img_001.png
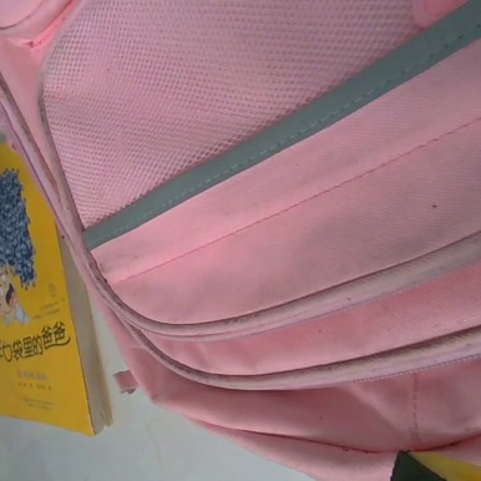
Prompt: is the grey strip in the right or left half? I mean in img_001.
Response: Right

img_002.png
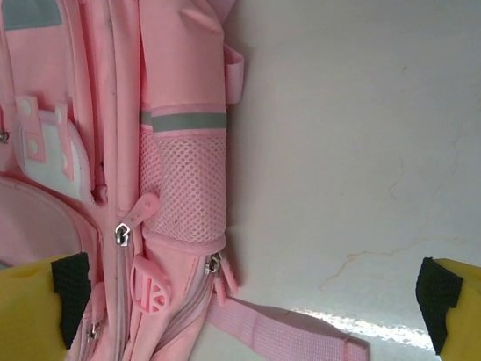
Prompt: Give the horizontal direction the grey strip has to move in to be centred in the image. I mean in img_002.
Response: Right

